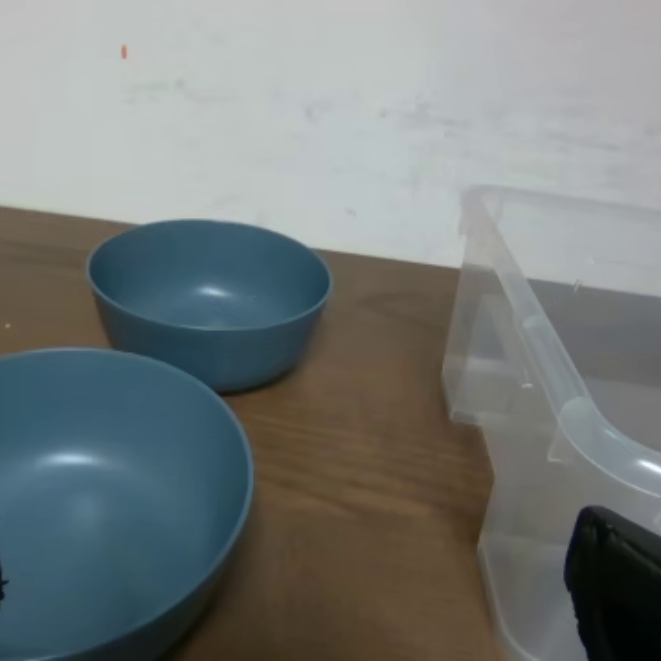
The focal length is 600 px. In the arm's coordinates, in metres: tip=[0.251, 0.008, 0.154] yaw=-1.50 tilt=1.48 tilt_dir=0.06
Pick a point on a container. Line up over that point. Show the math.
Container: pixel (649, 322)
Where the gripper would land: below the image
Error right in the image ~ 0.280 m
Error up in the image ~ 0.301 m
Image right, in the arm's axes = (cos(yaw), sin(yaw)) = (cos(-1.50), sin(-1.50)) = (0.071, -0.997)
Image up, in the arm's axes = (-sin(yaw), cos(yaw)) = (0.997, 0.071)
Move = error right * image right + error up * image up = 0.280 * (0.071, -0.997) + 0.301 * (0.997, 0.071) = (0.320, -0.258) m
New position = tip + move = (0.251, 0.008) + (0.320, -0.258) = (0.571, -0.250) m
Length of the move = sqrt(0.320**2 + (-0.258)**2) = 0.411 m
Lined up before the move (within 0.02 m)? 0.411 >= 0.02, so no
